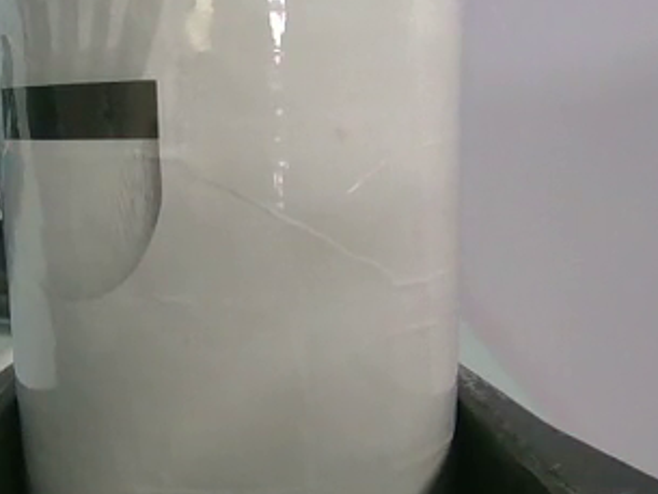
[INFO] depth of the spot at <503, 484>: 10 cm
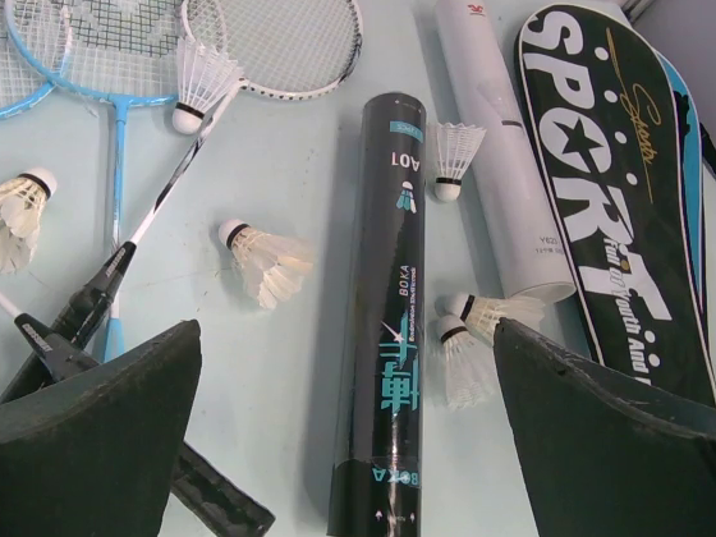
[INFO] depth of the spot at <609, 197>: 59 cm
